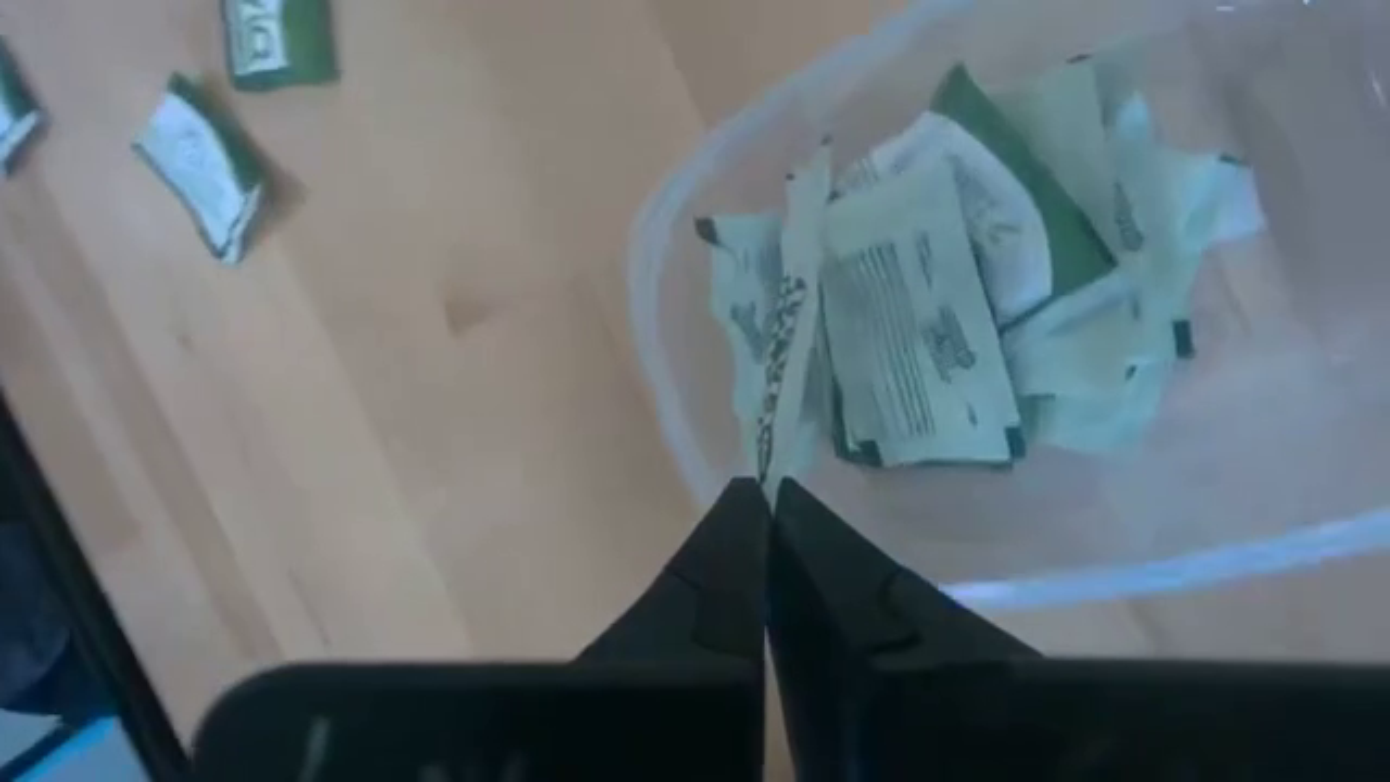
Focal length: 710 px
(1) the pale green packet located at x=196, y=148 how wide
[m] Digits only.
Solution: 0.050
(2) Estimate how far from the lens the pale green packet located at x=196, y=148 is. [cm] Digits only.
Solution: 22.5
